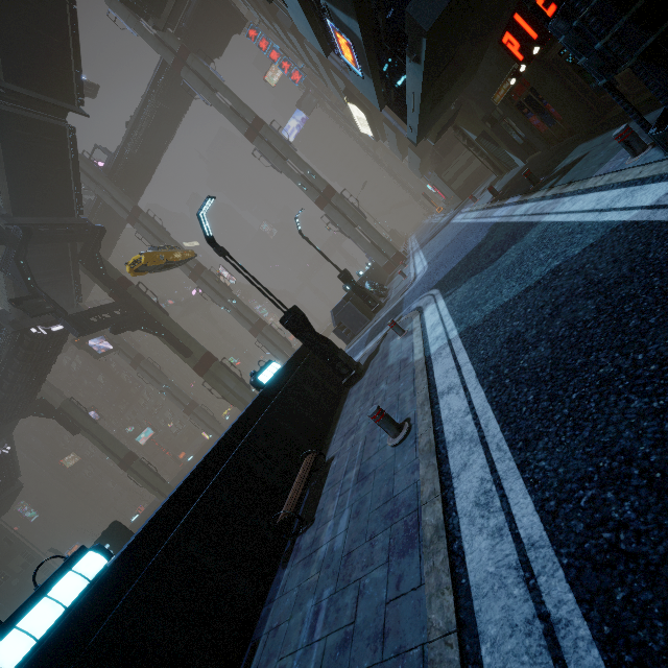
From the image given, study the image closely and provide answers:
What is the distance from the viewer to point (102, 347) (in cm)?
4016

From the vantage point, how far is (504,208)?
12.1 meters

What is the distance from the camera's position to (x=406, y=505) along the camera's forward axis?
150 inches

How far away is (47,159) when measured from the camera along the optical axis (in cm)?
2178

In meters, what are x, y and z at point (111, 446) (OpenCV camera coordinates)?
(-22.14, 11.15, 33.19)

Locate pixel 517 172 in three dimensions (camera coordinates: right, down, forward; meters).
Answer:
(8.45, -7.44, 15.41)

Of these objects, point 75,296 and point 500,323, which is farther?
point 75,296

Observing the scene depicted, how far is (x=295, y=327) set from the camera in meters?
10.1

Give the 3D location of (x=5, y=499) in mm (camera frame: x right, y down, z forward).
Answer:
(-34675, 17475, 35281)

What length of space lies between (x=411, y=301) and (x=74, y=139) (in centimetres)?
2661

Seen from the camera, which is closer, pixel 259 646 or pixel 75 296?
pixel 259 646

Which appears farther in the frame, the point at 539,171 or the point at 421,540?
the point at 539,171

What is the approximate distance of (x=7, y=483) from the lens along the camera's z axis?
33.6m

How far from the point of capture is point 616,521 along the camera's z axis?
2045 millimetres

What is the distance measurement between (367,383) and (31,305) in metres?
22.3

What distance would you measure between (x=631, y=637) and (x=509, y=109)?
15.6 m

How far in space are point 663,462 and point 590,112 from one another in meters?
11.3

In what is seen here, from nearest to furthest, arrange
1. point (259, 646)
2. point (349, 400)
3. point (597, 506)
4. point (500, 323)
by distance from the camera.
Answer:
point (597, 506) → point (259, 646) → point (500, 323) → point (349, 400)

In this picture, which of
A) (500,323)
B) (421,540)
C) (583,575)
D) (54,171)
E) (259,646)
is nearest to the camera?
(583,575)

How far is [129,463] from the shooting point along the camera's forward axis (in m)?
33.3

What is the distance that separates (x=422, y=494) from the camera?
3707 mm

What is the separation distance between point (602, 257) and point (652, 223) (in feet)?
1.89

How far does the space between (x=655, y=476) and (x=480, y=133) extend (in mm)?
19043
